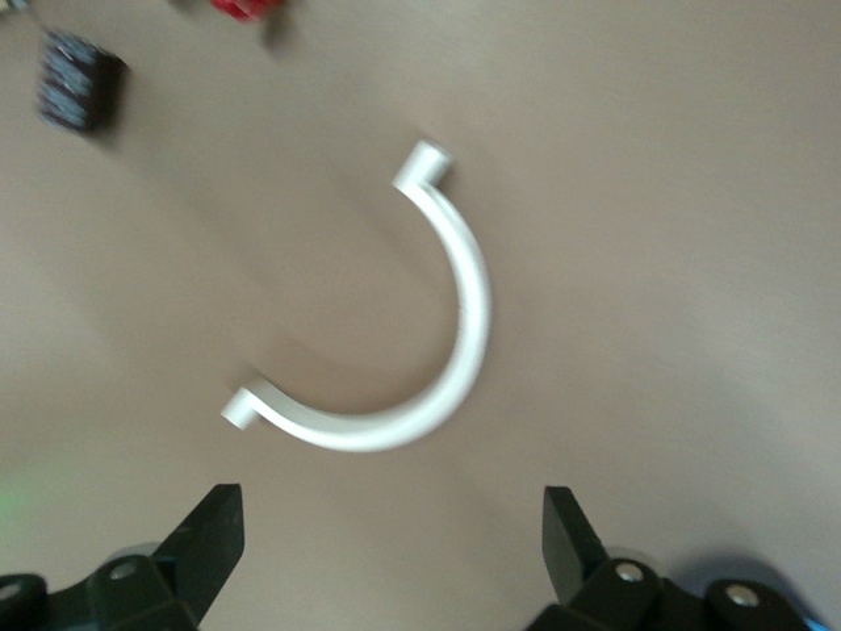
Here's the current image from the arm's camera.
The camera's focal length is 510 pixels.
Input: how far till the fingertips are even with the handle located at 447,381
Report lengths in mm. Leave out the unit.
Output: 107
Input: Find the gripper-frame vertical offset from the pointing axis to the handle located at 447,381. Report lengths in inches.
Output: up by 0.8
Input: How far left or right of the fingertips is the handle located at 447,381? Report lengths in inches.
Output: right by 0.9
